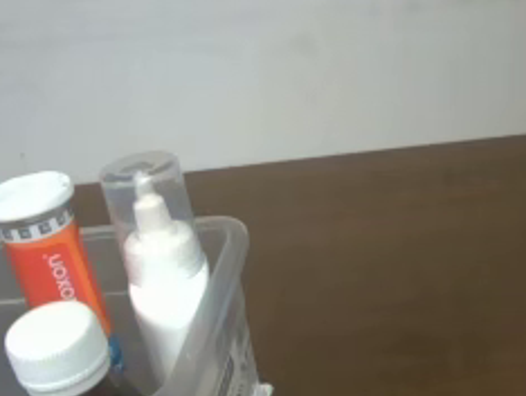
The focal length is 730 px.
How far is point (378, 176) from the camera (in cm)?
57.9
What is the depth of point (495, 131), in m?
0.612
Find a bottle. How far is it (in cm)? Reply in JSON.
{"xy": [165, 259], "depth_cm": 27.6}
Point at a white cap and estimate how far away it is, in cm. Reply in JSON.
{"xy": [55, 340], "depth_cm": 23.3}
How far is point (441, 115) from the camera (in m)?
0.608
